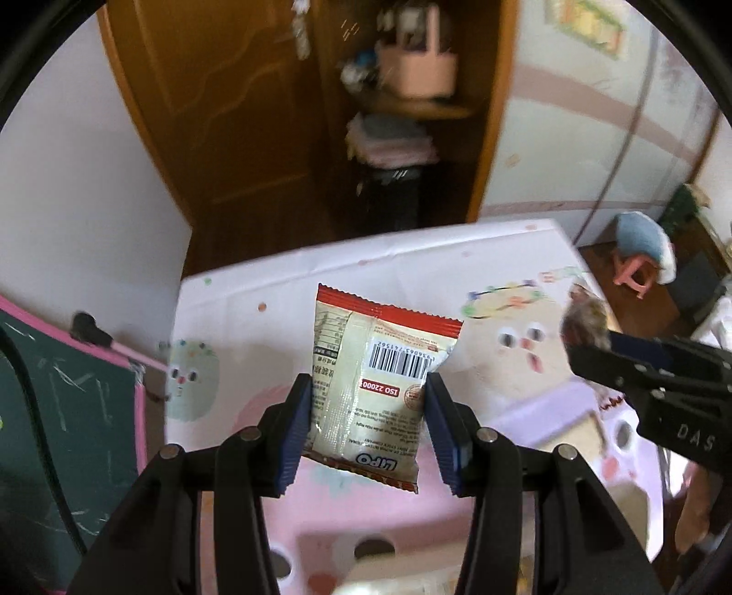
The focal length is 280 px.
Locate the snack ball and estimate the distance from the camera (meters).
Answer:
[583,321], 0.130 meters

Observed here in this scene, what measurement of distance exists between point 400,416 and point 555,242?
44.7 cm

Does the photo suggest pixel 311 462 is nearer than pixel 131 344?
Yes

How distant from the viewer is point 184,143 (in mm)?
919

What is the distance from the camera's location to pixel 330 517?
0.224 meters

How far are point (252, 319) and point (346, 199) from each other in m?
1.218

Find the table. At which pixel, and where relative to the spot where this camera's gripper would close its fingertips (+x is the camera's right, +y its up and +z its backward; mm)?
[275, 275], offset (-124, 84, -248)

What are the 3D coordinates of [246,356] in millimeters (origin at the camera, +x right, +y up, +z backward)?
(-143, -56, -320)

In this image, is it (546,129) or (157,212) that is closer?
(546,129)

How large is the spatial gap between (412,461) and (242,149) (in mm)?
1377

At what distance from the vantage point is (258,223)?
141.0 cm

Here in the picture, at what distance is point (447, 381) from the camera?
291 mm

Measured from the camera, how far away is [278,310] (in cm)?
34.9

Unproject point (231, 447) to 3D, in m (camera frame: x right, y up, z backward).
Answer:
(-0.036, -0.038, -0.065)

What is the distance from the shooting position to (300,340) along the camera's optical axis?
326mm

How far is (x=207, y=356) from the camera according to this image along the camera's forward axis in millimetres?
321

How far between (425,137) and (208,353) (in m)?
1.021

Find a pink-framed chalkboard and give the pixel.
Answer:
(69, 412)

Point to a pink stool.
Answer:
(641, 261)

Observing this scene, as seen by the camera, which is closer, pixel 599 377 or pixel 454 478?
pixel 454 478

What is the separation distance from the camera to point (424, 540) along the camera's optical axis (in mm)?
205
